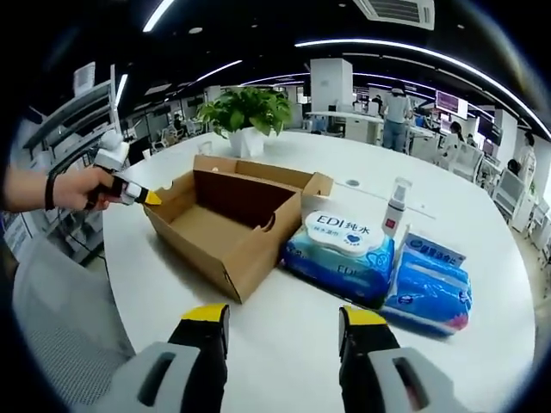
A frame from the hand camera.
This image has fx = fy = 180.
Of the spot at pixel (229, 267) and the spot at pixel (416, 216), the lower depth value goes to the spot at pixel (229, 267).
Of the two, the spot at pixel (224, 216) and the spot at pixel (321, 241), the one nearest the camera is the spot at pixel (321, 241).
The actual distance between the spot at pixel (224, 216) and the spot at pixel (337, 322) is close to 29.5 cm.
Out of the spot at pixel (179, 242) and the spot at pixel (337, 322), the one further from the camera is the spot at pixel (179, 242).
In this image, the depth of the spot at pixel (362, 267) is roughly 18.8 cm.
